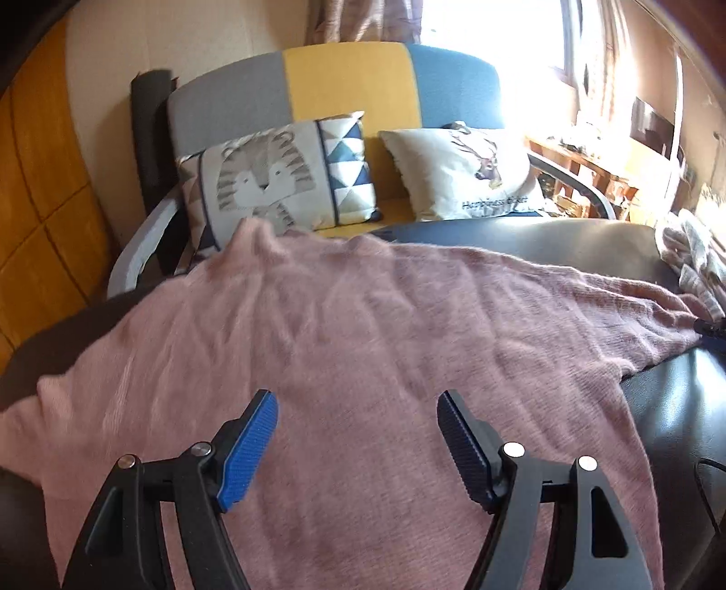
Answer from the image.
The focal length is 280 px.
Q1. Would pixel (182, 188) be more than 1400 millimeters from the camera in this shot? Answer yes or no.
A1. no

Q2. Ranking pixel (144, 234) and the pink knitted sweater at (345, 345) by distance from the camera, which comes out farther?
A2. pixel (144, 234)

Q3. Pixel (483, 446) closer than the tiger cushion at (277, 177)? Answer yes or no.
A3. yes

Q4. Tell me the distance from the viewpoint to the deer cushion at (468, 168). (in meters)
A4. 0.645 meters

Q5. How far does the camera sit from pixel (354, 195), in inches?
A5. 26.6 inches

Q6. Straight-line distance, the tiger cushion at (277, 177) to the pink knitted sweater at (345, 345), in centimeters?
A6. 57.7 centimeters

